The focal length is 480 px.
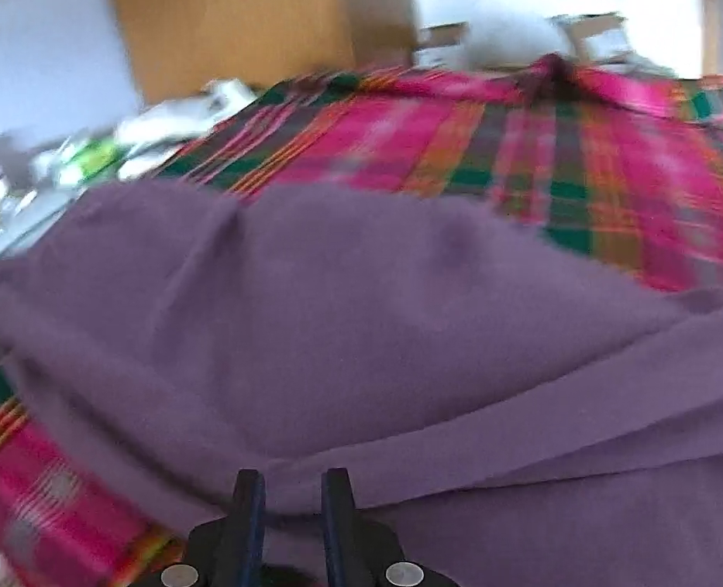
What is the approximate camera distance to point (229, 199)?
10.48 inches

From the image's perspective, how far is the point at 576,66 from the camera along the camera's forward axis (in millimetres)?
481

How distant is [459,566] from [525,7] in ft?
5.365

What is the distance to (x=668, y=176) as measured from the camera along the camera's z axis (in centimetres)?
34.0

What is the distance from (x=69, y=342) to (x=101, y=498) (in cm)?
7.4

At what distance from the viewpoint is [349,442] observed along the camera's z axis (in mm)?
151

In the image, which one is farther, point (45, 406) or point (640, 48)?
point (640, 48)

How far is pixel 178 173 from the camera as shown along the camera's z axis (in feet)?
1.467

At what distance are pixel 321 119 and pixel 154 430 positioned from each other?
0.424 meters

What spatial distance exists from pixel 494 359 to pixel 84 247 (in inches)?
10.01

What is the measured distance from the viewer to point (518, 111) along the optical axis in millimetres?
474

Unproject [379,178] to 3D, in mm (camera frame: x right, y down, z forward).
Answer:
(15, -90, 366)

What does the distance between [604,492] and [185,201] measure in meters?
0.266

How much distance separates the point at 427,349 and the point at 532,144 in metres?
0.312

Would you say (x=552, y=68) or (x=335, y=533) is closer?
(x=335, y=533)

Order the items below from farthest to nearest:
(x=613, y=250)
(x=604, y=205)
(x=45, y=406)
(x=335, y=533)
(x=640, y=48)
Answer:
1. (x=640, y=48)
2. (x=604, y=205)
3. (x=613, y=250)
4. (x=45, y=406)
5. (x=335, y=533)

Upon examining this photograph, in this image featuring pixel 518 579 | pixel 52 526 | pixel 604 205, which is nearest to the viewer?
pixel 518 579

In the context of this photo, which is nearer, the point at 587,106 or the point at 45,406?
the point at 45,406

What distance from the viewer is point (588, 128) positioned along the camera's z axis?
43.0 cm

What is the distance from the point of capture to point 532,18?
1.303m

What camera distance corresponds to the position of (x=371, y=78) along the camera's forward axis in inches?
22.10

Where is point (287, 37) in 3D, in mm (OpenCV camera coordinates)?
(-171, -689, 1137)

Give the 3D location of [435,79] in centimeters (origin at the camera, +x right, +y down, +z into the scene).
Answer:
(10.1, -27.5, 56.7)
